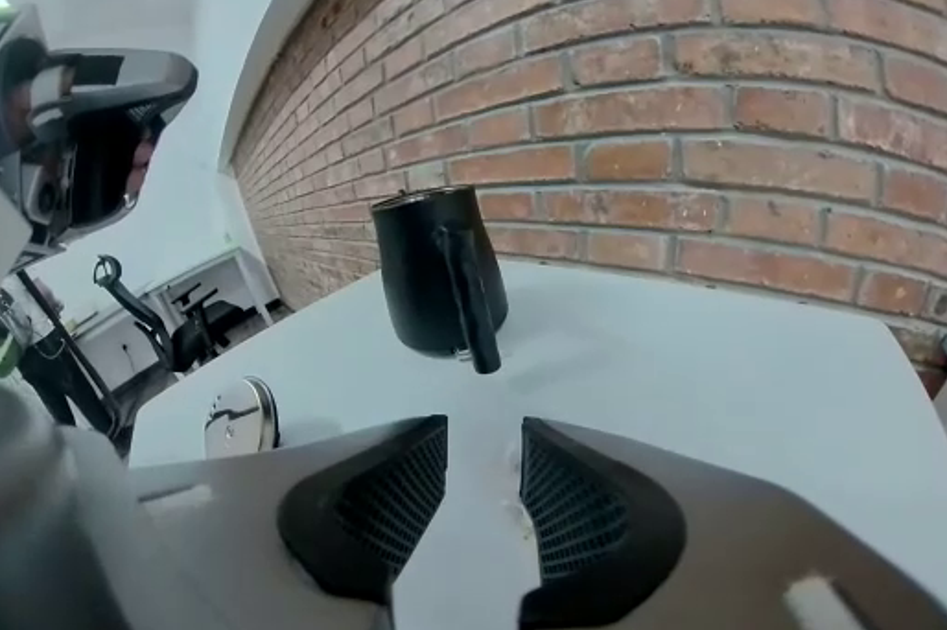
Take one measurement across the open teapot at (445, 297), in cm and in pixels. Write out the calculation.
Physical size ~ 15.0 cm
Opposite edges: (425, 191), (457, 355)
Size in pixels = sqrt((457 - 425)**2 + (355 - 191)**2) = 167 px
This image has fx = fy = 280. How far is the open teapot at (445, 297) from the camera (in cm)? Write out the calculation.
Distance from the camera = focal length * physical size / size in pixels = 280 * 15.0 / 167 = 25.1 cm
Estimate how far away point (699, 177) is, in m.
0.253
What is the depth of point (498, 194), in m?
0.425
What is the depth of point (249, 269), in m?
2.041
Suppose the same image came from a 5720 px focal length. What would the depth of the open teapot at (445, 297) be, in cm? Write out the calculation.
Distance from the camera = focal length * physical size / size in pixels = 5720 * 15.0 / 167 = 513.8 cm
